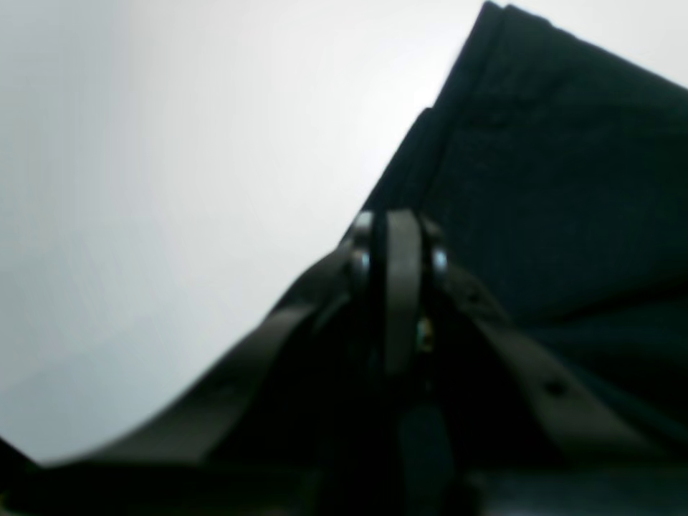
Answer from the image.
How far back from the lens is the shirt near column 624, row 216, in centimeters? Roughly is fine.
14 cm

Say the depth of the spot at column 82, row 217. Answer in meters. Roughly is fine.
0.16 m

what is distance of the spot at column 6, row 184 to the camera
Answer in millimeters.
168 mm

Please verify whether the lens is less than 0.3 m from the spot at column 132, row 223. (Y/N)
Y

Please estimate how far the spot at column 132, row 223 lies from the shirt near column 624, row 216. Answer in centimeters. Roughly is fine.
19 cm

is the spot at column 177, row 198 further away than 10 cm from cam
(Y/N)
Y

